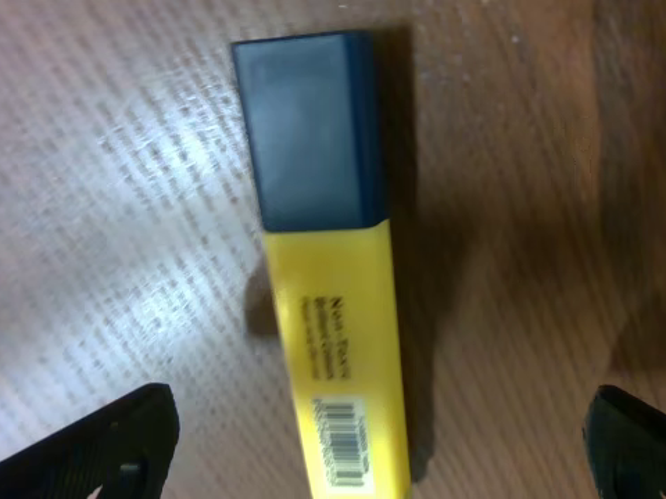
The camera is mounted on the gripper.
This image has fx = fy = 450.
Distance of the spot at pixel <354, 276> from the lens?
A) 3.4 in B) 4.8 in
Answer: A
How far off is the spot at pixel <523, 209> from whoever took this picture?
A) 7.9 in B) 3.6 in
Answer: B
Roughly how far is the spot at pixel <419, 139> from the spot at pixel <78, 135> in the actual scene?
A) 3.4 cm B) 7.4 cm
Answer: B
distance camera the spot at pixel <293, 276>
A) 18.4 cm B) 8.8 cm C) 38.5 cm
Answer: B
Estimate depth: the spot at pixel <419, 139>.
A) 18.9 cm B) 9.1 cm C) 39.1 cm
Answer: B
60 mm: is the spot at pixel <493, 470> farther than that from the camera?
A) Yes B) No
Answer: A
